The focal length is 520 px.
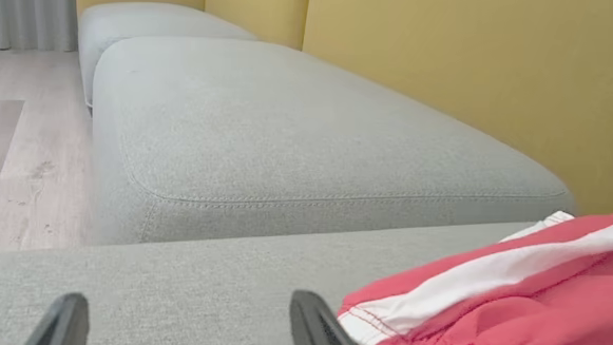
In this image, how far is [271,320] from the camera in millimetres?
249

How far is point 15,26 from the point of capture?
3024 mm

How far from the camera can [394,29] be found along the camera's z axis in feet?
3.922

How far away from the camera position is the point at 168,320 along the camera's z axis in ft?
0.774

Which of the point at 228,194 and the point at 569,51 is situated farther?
the point at 569,51

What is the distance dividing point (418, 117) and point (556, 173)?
0.653 feet

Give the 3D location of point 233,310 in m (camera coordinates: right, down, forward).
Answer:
(-0.035, 0.069, 0.252)

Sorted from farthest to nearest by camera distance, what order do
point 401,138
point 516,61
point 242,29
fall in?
point 242,29, point 516,61, point 401,138

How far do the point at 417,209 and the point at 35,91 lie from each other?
207.4 cm

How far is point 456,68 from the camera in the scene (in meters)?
1.006

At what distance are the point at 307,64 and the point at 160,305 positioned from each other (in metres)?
0.986

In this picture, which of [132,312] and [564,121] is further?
[564,121]

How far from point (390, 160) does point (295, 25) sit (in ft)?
3.641

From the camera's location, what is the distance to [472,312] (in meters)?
0.207

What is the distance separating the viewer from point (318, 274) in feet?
1.001

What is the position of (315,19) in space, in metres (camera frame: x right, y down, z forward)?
(0.016, -0.413, 1.552)

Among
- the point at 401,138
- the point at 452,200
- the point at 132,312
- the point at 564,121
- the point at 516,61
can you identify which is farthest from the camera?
the point at 516,61

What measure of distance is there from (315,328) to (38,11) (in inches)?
139.24

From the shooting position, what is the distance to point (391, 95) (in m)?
0.983

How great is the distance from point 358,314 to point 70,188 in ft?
3.977

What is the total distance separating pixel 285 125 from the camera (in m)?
0.665

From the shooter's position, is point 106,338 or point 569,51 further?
point 569,51

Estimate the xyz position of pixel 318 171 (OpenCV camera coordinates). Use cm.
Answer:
(1.1, 0.0, 57.5)
